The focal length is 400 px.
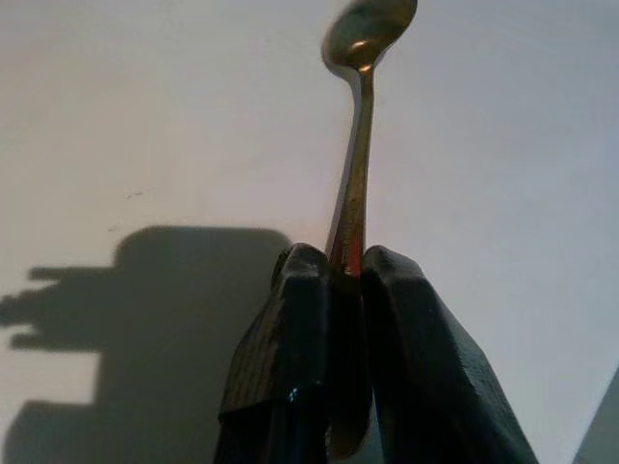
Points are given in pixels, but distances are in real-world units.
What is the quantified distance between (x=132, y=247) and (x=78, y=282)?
0.018 meters

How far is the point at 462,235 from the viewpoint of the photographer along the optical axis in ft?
0.394

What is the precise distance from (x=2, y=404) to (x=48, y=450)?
18mm

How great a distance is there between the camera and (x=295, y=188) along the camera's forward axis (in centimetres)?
12.9

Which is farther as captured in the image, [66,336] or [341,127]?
[341,127]

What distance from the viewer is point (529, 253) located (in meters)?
0.119

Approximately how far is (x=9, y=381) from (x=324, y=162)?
108 mm

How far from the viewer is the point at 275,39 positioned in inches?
6.86

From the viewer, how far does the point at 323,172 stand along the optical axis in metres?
0.132

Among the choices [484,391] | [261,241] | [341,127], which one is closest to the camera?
[484,391]

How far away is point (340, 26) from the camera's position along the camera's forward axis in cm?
16.7

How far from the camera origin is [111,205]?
13.0 centimetres

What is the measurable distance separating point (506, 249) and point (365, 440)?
2.77 inches

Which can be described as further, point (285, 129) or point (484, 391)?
point (285, 129)

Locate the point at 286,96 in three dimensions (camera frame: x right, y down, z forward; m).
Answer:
(-0.011, -0.053, 0.153)

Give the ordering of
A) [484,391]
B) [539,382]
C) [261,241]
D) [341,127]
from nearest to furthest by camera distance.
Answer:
[484,391] → [539,382] → [261,241] → [341,127]

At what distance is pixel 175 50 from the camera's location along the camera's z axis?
6.85 inches

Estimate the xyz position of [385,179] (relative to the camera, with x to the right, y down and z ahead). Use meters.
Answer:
(0.023, -0.017, 0.129)

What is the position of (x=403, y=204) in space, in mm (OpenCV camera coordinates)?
(28, -9, 124)

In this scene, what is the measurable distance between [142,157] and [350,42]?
93mm

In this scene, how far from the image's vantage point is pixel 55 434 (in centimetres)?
9.5

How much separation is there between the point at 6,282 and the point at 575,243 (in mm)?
172

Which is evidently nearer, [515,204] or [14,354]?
[14,354]
